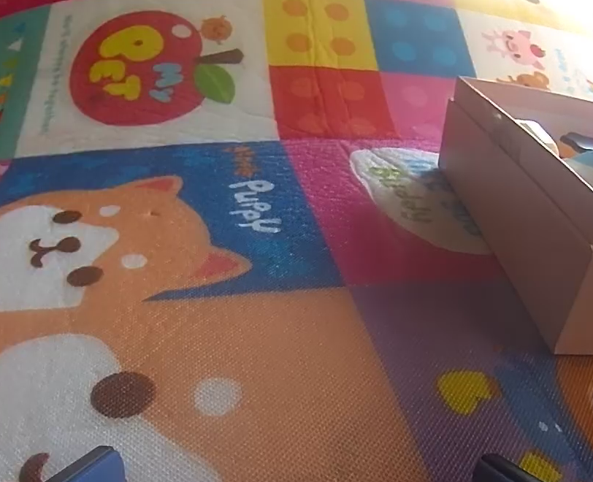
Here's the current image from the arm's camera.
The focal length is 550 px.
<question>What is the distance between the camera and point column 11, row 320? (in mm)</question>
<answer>207 millimeters.</answer>
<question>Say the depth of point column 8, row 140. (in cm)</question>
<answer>I'd estimate 38.1 centimeters.</answer>
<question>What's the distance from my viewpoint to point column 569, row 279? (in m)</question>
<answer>I'd estimate 0.195 meters.</answer>
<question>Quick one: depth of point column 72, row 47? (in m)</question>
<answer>Its depth is about 0.438 meters.</answer>
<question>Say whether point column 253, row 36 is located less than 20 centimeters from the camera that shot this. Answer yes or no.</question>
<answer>no</answer>
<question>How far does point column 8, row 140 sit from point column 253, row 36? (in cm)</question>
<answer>Around 22.6 centimeters, point to point.</answer>
